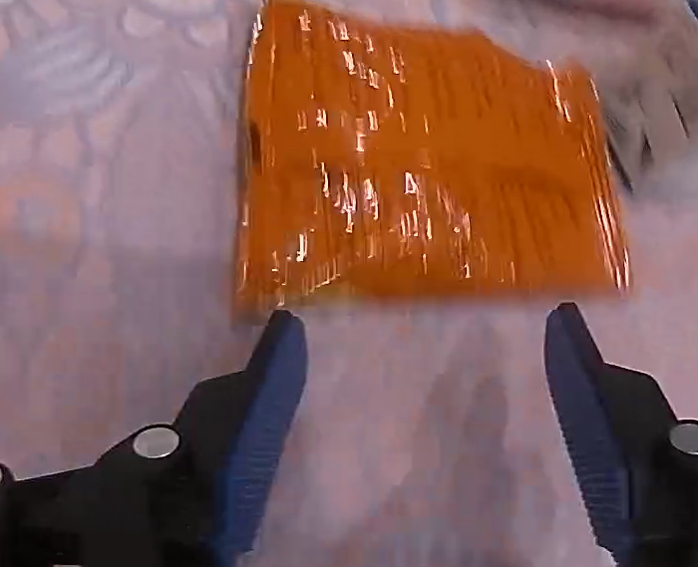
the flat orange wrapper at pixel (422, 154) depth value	14.3 centimeters
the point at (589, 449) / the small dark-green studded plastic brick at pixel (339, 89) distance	not in frame
